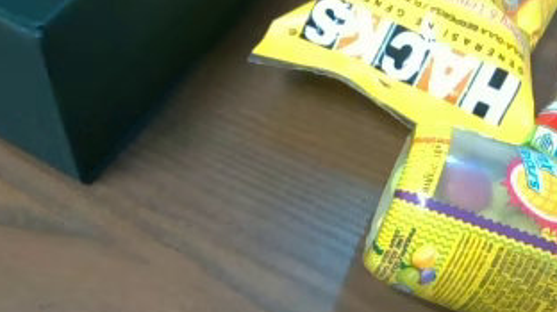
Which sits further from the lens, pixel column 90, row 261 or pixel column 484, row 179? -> pixel column 90, row 261
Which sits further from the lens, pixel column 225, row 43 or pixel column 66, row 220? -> pixel column 225, row 43
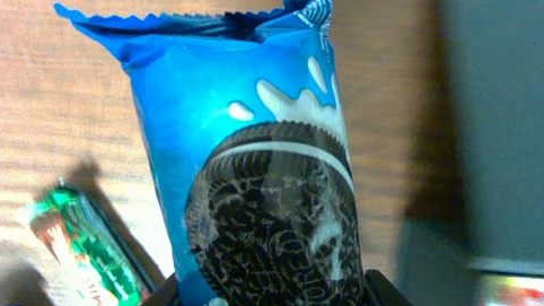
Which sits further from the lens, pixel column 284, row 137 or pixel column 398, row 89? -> pixel column 398, row 89
